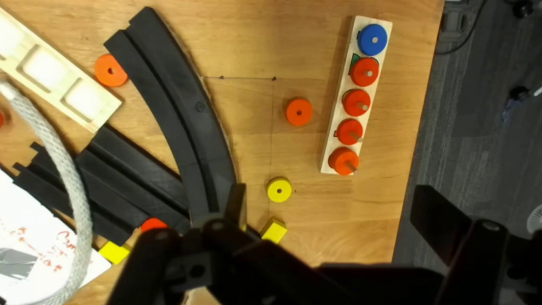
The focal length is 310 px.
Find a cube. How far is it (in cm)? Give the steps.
Location: (275, 230)
Edge pixels: (265, 225), (282, 237)
Apparent size = √((282 − 265)² + (237 − 225)²) = 21 px
Physical size ≈ 3.3 cm
Depth = focal length × physical size / apparent size = 310 × 3.3 / 21 = 48.7 cm
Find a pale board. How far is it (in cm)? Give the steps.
Location: (345, 86)
Edge pixels: (337, 174), (373, 18)
Apparent size = √((373 − 337)² + (174 − 18)²) = 160 px
Physical size ≈ 21.0 cm
Depth = focal length × physical size / apparent size = 310 × 21.0 / 160 = 40.7 cm
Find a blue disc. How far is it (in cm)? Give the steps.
Location: (368, 42)
Edge pixels: (370, 24), (374, 55)
Apparent size = √((374 − 370)² + (55 − 24)²) = 31 px
Physical size ≈ 3.8 cm
Depth = focal length × physical size / apparent size = 310 × 3.8 / 31 = 38.0 cm
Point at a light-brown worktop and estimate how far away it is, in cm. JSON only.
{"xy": [330, 220], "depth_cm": 50.2}
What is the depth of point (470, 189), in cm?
151.5
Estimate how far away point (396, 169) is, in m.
0.49
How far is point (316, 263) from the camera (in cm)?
52.9
